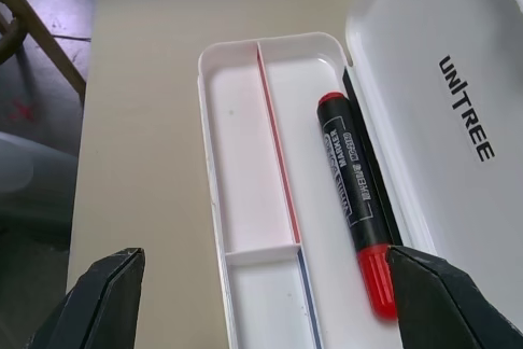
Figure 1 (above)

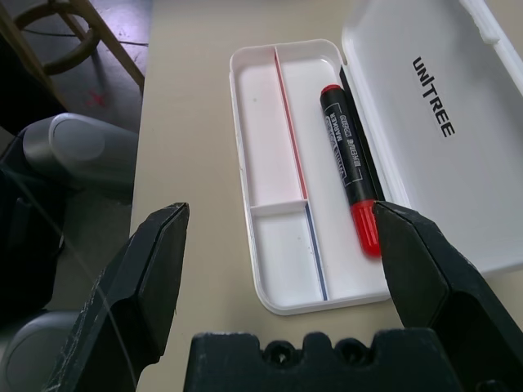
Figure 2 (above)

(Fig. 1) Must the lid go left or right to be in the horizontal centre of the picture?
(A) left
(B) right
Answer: (A)
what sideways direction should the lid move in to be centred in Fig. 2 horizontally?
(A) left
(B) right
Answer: (A)
